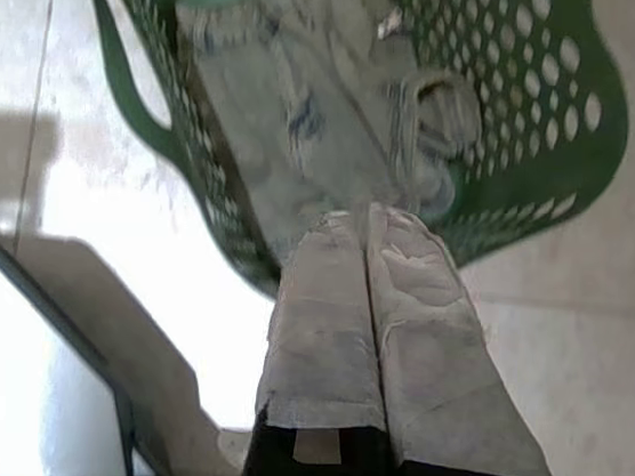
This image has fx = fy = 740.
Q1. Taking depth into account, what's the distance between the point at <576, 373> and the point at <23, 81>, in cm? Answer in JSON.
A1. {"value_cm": 62.9}

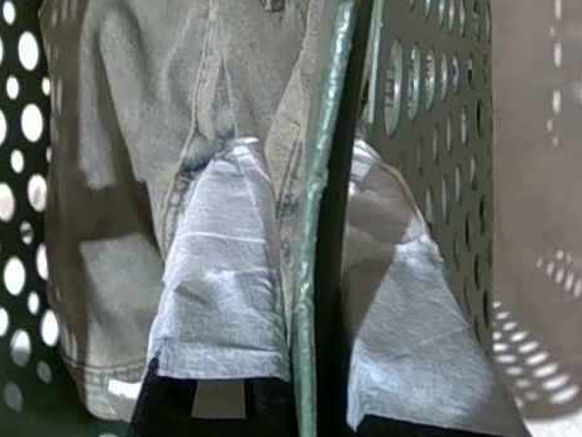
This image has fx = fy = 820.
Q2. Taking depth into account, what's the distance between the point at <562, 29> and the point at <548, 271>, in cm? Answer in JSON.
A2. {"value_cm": 21.3}

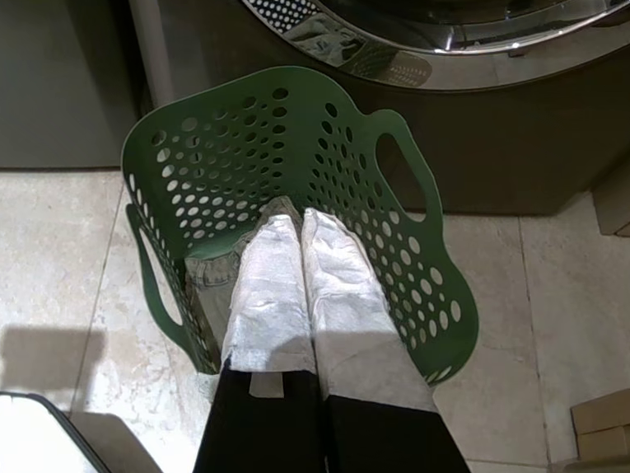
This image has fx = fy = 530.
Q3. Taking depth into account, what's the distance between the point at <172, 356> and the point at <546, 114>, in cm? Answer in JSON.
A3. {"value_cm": 59.0}

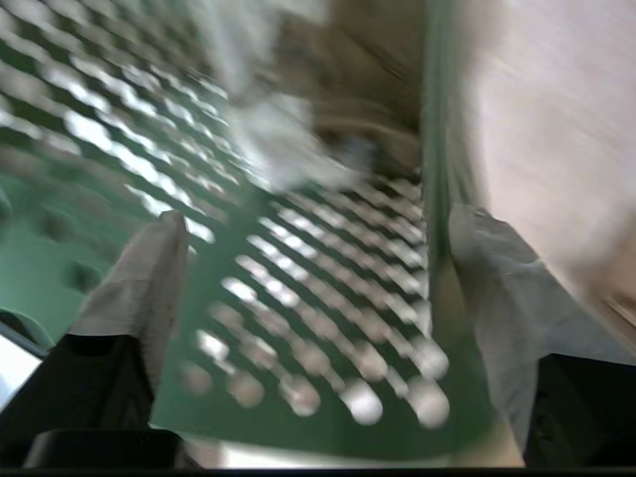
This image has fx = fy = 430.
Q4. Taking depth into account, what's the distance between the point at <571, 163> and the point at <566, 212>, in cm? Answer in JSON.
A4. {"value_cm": 6.8}

